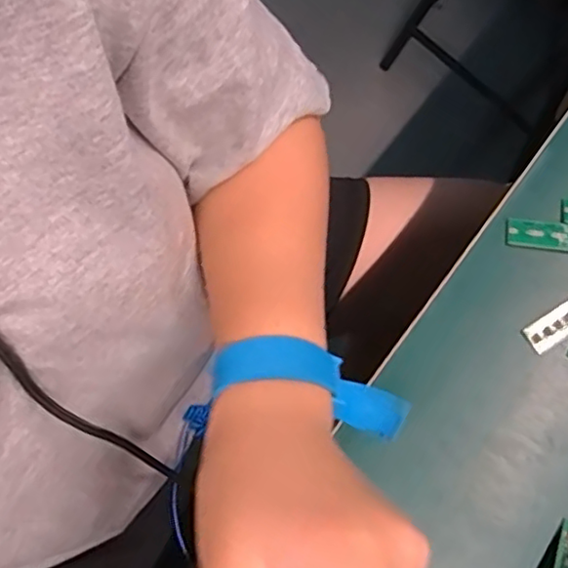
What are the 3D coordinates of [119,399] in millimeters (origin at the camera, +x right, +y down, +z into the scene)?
(-89, 62, 347)

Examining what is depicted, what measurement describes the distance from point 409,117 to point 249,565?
115.3cm

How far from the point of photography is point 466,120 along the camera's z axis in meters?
1.121

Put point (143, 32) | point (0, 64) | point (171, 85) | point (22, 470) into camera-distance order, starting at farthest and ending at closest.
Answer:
point (22, 470)
point (171, 85)
point (143, 32)
point (0, 64)

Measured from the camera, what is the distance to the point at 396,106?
123.3 centimetres

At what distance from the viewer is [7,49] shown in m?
0.193

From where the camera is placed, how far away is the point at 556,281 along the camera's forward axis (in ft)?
1.213

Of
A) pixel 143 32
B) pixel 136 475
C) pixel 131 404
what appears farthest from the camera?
pixel 136 475

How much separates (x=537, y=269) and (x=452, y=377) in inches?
3.35

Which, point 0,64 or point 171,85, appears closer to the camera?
point 0,64

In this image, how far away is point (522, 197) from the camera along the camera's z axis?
0.388m

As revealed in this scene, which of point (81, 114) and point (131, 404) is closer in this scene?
point (81, 114)

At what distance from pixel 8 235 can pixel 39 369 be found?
6.9cm

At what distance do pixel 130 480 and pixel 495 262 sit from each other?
0.262 meters

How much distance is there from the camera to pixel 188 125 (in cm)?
28.4

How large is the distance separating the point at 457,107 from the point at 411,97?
0.336 feet

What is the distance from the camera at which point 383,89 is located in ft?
4.069

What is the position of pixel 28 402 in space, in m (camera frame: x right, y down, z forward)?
(-0.111, 0.051, 0.280)

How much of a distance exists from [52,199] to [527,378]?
0.275 metres

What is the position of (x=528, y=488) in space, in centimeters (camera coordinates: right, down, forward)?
(13.4, 11.1, 34.5)

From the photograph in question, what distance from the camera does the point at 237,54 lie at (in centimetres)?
26.6

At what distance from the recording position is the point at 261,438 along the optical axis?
0.210 metres

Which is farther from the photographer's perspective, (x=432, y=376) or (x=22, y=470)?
(x=432, y=376)
